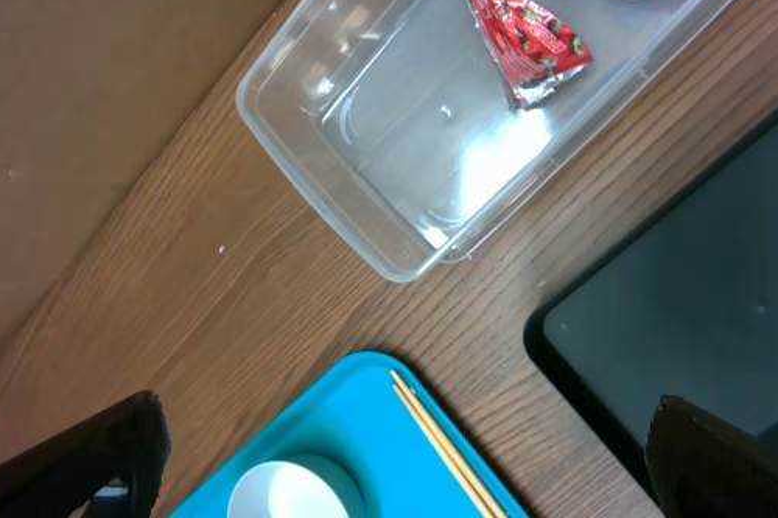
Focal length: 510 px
If the robot turned its wrist camera as little as possible so that the red wrapper at (539, 50) ended up dead centre, would it turn left or right?
Right.
A crop window starts centred on the image; to move it farther from the red wrapper at (539, 50), should it slide left or right?
Left.
